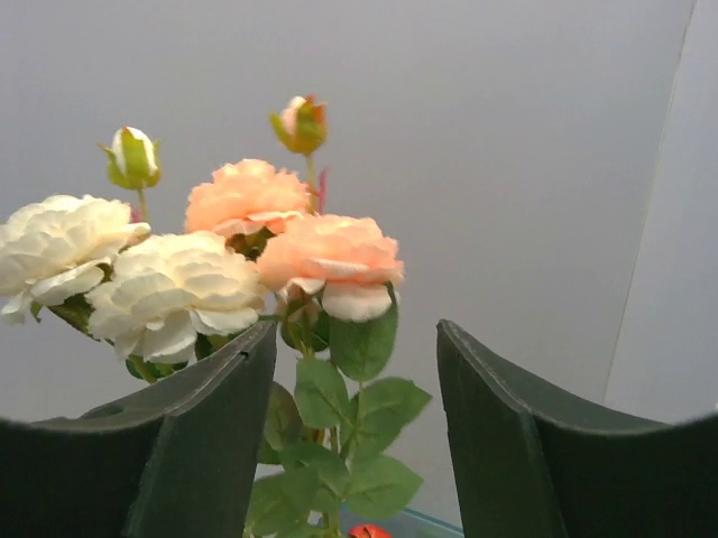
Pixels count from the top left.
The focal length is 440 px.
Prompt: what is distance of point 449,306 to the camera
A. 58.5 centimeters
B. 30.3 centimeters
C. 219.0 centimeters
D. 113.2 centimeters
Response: A

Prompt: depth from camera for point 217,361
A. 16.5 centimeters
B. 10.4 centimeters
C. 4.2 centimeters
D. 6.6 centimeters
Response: B

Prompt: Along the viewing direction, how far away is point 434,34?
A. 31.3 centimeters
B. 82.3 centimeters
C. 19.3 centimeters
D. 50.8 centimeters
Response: D

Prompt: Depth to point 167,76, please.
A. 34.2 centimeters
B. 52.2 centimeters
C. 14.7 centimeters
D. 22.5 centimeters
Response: B

